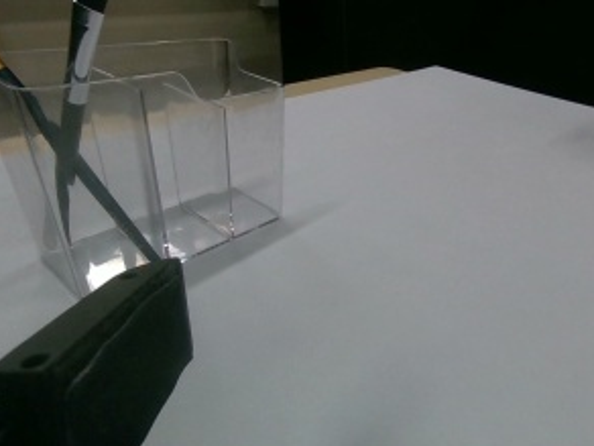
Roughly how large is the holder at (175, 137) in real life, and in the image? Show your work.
True size ~ 13.6 cm
Edges: (12, 181), (282, 89)
Apparent size = sqrt((282 - 12)**2 + (181 - 89)**2) = 285 px
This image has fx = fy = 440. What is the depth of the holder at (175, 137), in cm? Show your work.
Distance from the camera = focal length * true size / apparent size = 440 * 13.6 / 285 = 21.0 cm
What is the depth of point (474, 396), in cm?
19.0
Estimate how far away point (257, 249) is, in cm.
26.2
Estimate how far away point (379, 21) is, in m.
1.53
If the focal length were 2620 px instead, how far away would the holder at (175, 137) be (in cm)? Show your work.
Distance from the camera = focal length * true size / apparent size = 2620 * 13.6 / 285 = 125.0 cm
